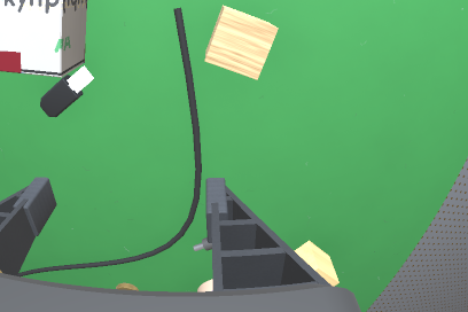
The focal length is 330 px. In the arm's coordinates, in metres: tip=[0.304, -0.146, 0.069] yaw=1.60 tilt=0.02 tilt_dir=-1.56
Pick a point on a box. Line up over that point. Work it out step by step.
Box: at (33, 29)
Where the gripper would land: (162, 102)
Error right in the image ≈ -0.068 m
Error up in the image ≈ 0.062 m
Image right, in the arm's axes = (cos(yaw), sin(yaw)) = (cos(1.60), sin(1.60)) = (-0.029, 1.000)
Image up, in the arm's axes = (-sin(yaw), cos(yaw)) = (-1.000, -0.029)
Move = error right × image right + error up × image up = -0.068 × (-0.029, 1.000) + 0.062 × (-1.000, -0.029) = (-0.060, -0.070) m
Goal = tip + move = (0.304, -0.146) + (-0.060, -0.070) = (0.244, -0.216) m
Distance to move = √((-0.060)² + (-0.070)²) = 0.092 m
Lined up to begin with (within 0.02 m)? 0.092 ≥ 0.02, so no
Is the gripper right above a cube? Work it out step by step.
Cube: at (240, 43)
Where the gripper would land: (162, 102)
Error right in the image ≈ 0.051 m
Error up in the image ≈ 0.046 m
Image right, in the arm's axes = (cos(yaw), sin(yaw)) = (cos(1.60), sin(1.60)) = (-0.029, 1.000)
Image up, in the arm's axes = (-sin(yaw), cos(yaw)) = (-1.000, -0.029)
Move = error right × image right + error up × image up = 0.051 × (-0.029, 1.000) + 0.046 × (-1.000, -0.029) = (-0.047, 0.050) m
Goal = tip + move = (0.304, -0.146) + (-0.047, 0.050) = (0.257, -0.096) m
Distance to move = √((-0.047)² + 0.050²) = 0.069 m
Lined up (within 0.02 m)? 0.069 ≥ 0.02, so no
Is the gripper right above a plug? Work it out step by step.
Plug: at (64, 92)
Where the gripper would land: (162, 102)
Error right in the image ≈ -0.068 m
Error up in the image ≈ 0.014 m
Image right, in the arm's axes = (cos(yaw), sin(yaw)) = (cos(1.60), sin(1.60)) = (-0.029, 1.000)
Image up, in the arm's axes = (-sin(yaw), cos(yaw)) = (-1.000, -0.029)
Move = error right × image right + error up × image up = -0.068 × (-0.029, 1.000) + 0.014 × (-1.000, -0.029) = (-0.012, -0.068) m
Goal = tip + move = (0.304, -0.146) + (-0.012, -0.068) = (0.292, -0.214) m
Distance to move = √((-0.012)² + (-0.068)²) = 0.069 m
Lined up (within 0.02 m)? 0.069 ≥ 0.02, so no
